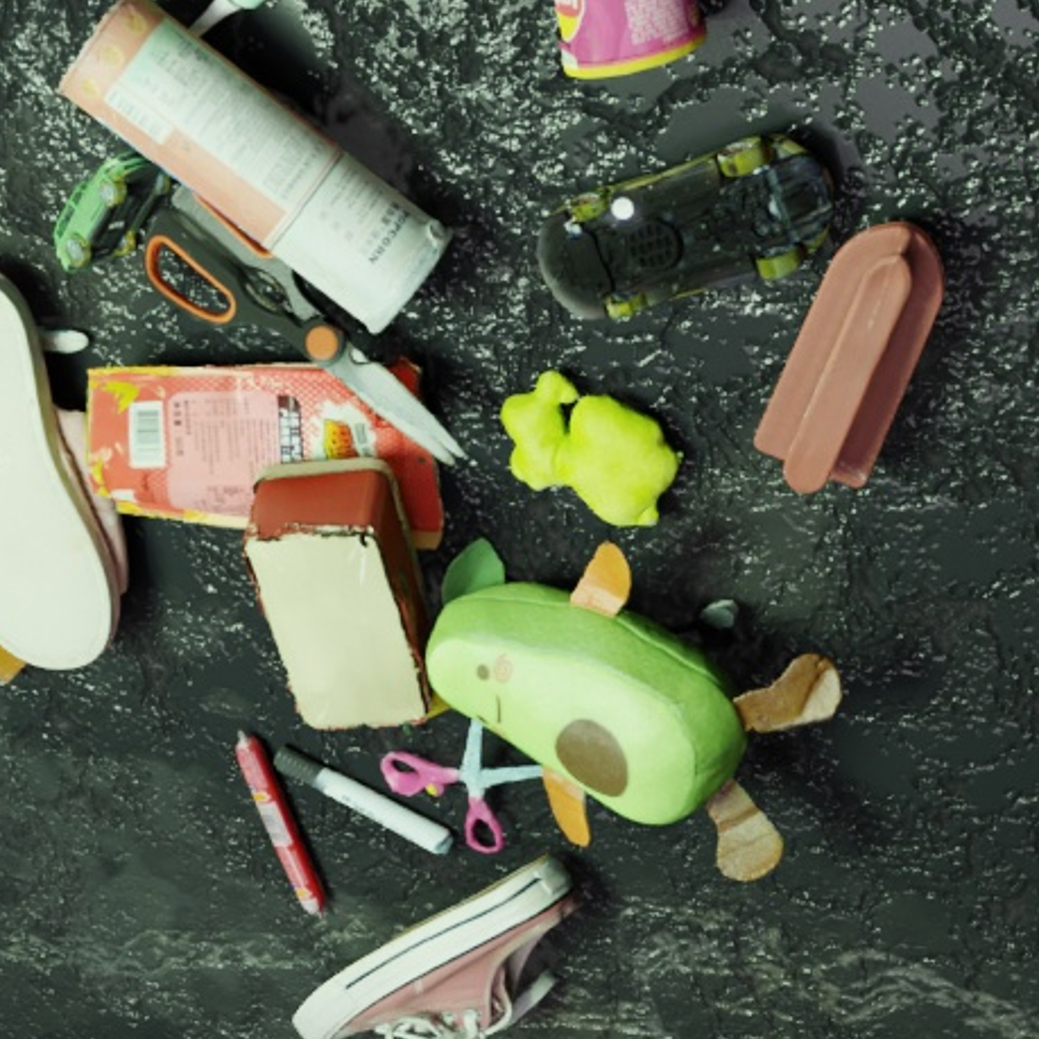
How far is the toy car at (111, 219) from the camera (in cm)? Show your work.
Opposite edges: (57, 260), (157, 169)
True span parallel to the image plane ~ 7.8 cm
Span in pixels = sqrt((157 - 57)**2 + (260 - 169)**2) = 135 px
Focal length ~ 2080 px
Distance from the camera = focal length * true span / span in pixels = 2080 * 7.8 / 135 = 120.2 cm
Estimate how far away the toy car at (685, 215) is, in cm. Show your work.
Opposite edges: (545, 282), (836, 183)
True span parallel to the image plane ~ 15.9 cm
Span in pixels = sqrt((836 - 545)**2 + (282 - 183)**2) = 307 px
Distance from the camera = focal length * true span / span in pixels = 2080 * 15.9 / 307 = 107.7 cm
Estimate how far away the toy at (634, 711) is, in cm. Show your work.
Opposite edges: (425, 653), (784, 845)
True span parallel to the image plane ~ 23.4 cm
Span in pixels = sqrt((784 - 425)**2 + (845 - 653)**2) = 407 px
Distance from the camera = focal length * true span / span in pixels = 2080 * 23.4 / 407 = 119.6 cm
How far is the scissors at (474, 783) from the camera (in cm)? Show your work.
Opposite edges: (382, 756), (505, 846)
True span parallel to the image plane ~ 9.7 cm
Span in pixels = sqrt((505 - 382)**2 + (846 - 756)**2) = 152 px
Distance from the camera = focal length * true span / span in pixels = 2080 * 9.7 / 152 = 132.7 cm
